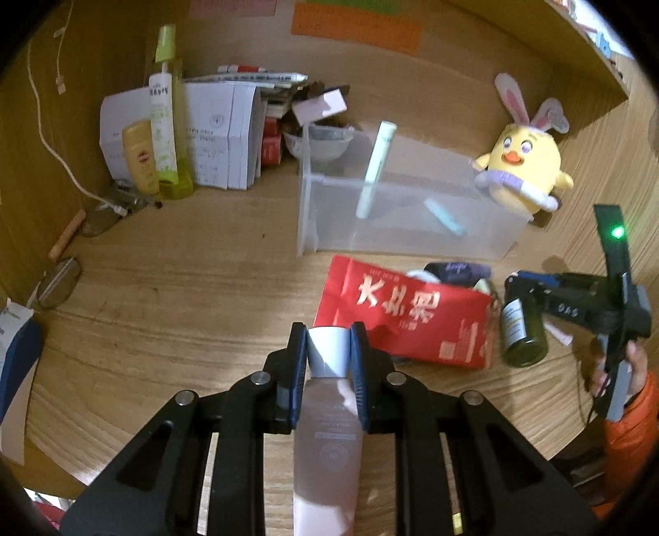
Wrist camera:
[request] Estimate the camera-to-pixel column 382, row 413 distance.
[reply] 65 mm
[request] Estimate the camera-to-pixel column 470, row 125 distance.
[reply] 386 mm
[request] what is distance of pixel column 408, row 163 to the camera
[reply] 332 mm
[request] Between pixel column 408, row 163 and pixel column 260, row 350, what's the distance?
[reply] 312 mm
